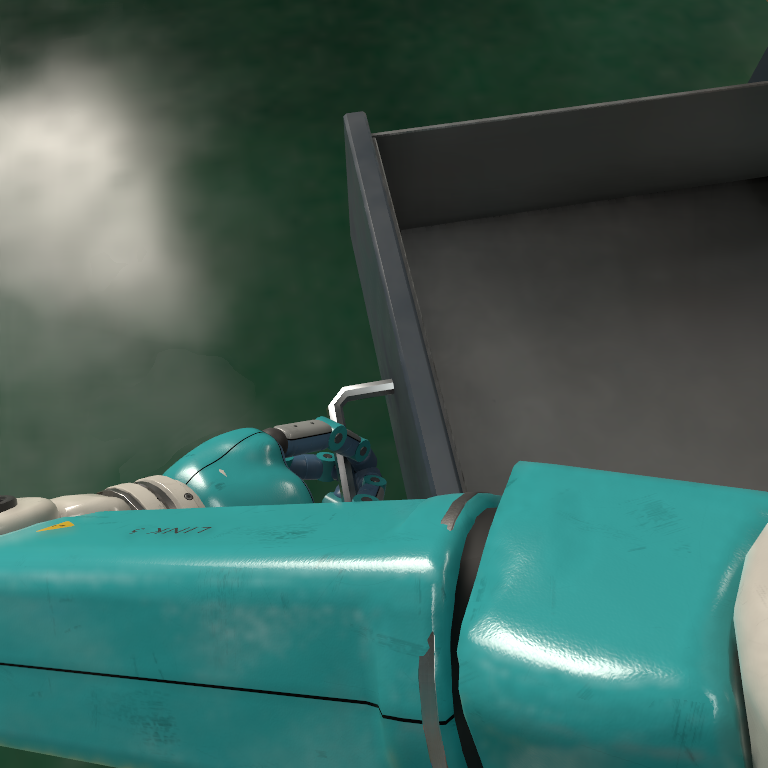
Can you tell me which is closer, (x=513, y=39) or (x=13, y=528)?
(x=13, y=528)

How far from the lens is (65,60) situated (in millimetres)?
1618

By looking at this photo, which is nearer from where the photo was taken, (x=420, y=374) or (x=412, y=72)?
(x=420, y=374)

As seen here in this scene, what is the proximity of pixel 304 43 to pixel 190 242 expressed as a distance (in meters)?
0.634

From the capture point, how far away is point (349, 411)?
119.3 centimetres

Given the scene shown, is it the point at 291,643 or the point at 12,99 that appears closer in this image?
the point at 291,643

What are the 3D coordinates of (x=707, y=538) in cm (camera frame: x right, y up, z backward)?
(5.6, -2.7, -12.0)

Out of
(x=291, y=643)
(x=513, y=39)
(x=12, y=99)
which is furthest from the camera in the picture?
(x=513, y=39)

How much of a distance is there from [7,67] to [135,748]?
184.6 cm

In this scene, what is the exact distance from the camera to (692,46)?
1650mm

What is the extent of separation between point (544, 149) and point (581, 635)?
45.7cm

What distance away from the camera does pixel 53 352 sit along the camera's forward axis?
1246 millimetres

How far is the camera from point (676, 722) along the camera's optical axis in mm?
97

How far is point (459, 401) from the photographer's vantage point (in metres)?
0.484

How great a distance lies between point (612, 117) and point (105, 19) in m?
1.624

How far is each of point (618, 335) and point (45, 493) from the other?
3.183ft

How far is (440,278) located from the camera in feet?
1.750

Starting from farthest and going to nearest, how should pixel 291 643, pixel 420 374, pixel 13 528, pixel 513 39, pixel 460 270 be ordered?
1. pixel 513 39
2. pixel 460 270
3. pixel 420 374
4. pixel 13 528
5. pixel 291 643

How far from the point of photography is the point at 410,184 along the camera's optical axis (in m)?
0.512

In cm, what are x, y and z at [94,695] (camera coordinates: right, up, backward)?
(-7.2, -7.8, -17.3)

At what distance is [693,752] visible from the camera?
0.317 feet

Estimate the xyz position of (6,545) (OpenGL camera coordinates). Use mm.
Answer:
(-109, -47, -199)

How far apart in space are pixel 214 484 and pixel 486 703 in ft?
0.688
